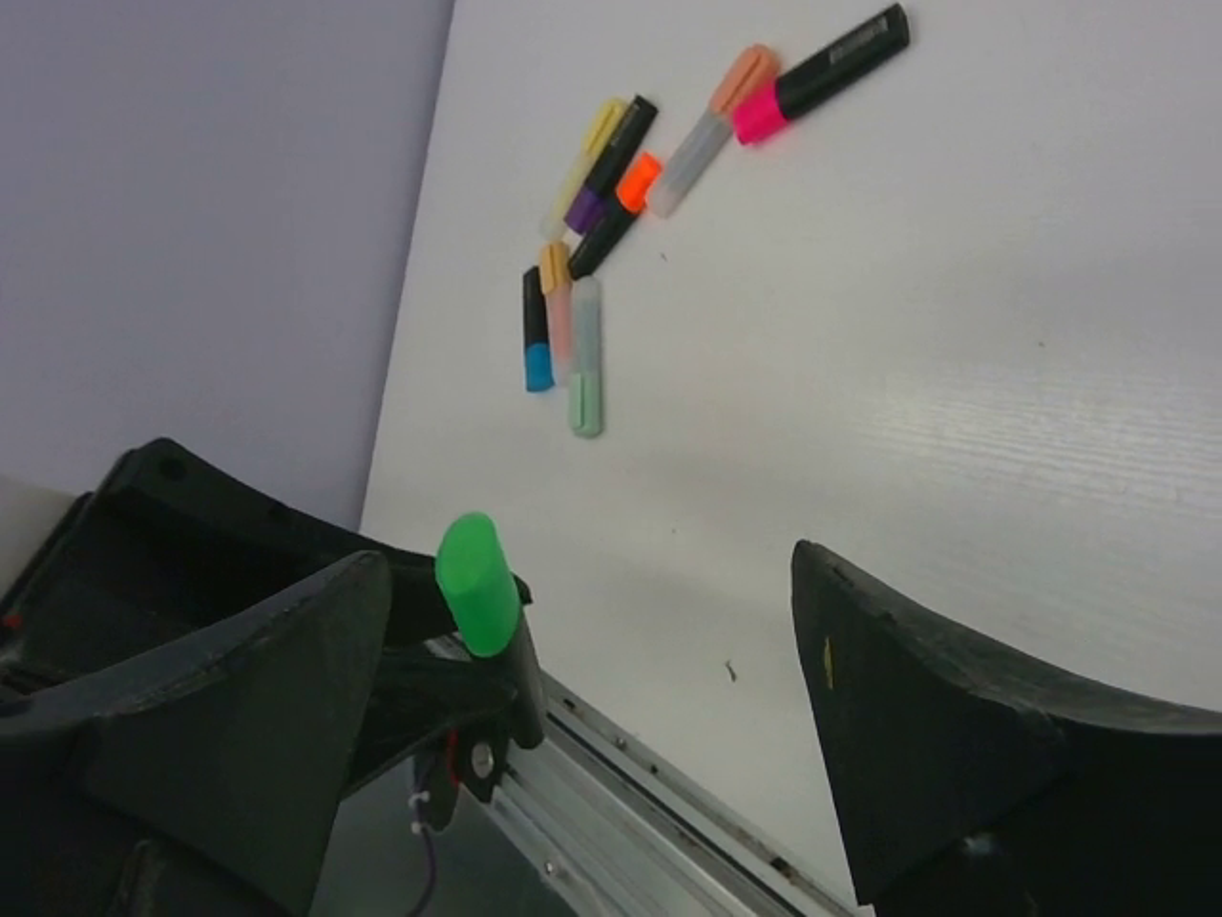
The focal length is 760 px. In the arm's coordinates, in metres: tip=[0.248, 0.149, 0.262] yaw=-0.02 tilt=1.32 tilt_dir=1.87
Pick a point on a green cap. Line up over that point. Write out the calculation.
Green cap: at (478, 583)
Going straight down, the gripper lands at: (1063, 618)
Error right in the image ~ -0.054 m
Error up in the image ~ 0.003 m
Image right, in the arm's axes = (cos(yaw), sin(yaw)) = (cos(-0.02), sin(-0.02)) = (1.000, -0.020)
Image up, in the arm's axes = (-sin(yaw), cos(yaw)) = (0.020, 1.000)
Move = error right * image right + error up * image up = -0.054 * (1.000, -0.020) + 0.003 * (0.020, 1.000) = (-0.054, 0.004) m
Target = tip + move = (0.248, 0.149) + (-0.054, 0.004) = (0.194, 0.153) m
Distance to move = sqrt((-0.054)**2 + 0.004**2) = 0.054 m
Lined up before moving (within 0.02 m)? 0.054 >= 0.02, so no
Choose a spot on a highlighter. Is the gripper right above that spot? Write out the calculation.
Highlighter: at (757, 65)
Going straight down, the gripper lands at: (1063, 618)
Error right in the image ~ -0.097 m
Error up in the image ~ 0.318 m
Image right, in the arm's axes = (cos(yaw), sin(yaw)) = (cos(-0.02), sin(-0.02)) = (1.000, -0.020)
Image up, in the arm's axes = (-sin(yaw), cos(yaw)) = (0.020, 1.000)
Move = error right * image right + error up * image up = -0.097 * (1.000, -0.020) + 0.318 * (0.020, 1.000) = (-0.091, 0.320) m
Target = tip + move = (0.248, 0.149) + (-0.091, 0.320) = (0.157, 0.469) m
Distance to move = sqrt((-0.091)**2 + 0.320**2) = 0.333 m
Lined up (within 0.02 m)? 0.333 >= 0.02, so no
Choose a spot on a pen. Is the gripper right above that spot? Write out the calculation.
Pen: at (621, 211)
Going straight down, the gripper lands at: (1063, 618)
Error right in the image ~ -0.224 m
Error up in the image ~ 0.292 m
Image right, in the arm's axes = (cos(yaw), sin(yaw)) = (cos(-0.02), sin(-0.02)) = (1.000, -0.020)
Image up, in the arm's axes = (-sin(yaw), cos(yaw)) = (0.020, 1.000)
Move = error right * image right + error up * image up = -0.224 * (1.000, -0.020) + 0.292 * (0.020, 1.000) = (-0.218, 0.296) m
Target = tip + move = (0.248, 0.149) + (-0.218, 0.296) = (0.030, 0.445) m
Distance to move = sqrt((-0.218)**2 + 0.296**2) = 0.368 m
Lined up (within 0.02 m)? 0.368 >= 0.02, so no
